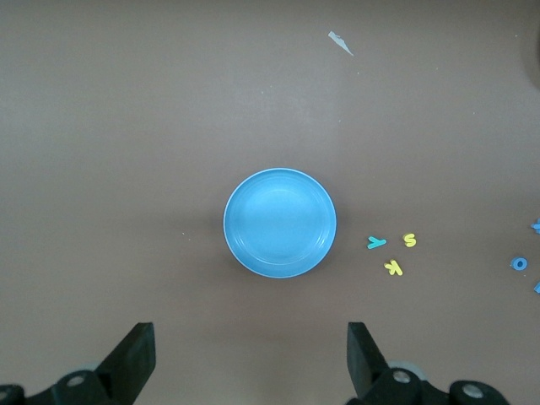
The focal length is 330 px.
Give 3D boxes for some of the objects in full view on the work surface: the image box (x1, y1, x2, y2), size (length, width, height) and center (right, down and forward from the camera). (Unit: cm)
blue plate: [224, 168, 337, 278], [19.4, 19.1, 2.1], [1.7, 3.8, 58.8] cm

